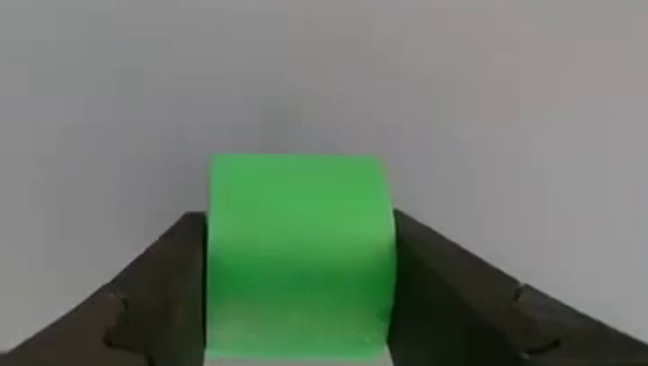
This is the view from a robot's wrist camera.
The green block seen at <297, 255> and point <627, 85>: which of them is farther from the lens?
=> point <627, 85>
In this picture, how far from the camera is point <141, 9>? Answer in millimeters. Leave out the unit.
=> 106
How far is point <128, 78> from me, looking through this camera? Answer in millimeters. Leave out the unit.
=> 108
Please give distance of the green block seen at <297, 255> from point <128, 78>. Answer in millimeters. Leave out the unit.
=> 50
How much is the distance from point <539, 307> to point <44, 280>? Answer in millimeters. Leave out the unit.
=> 90
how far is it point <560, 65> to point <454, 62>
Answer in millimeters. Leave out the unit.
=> 25
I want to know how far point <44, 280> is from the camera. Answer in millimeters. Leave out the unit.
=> 112
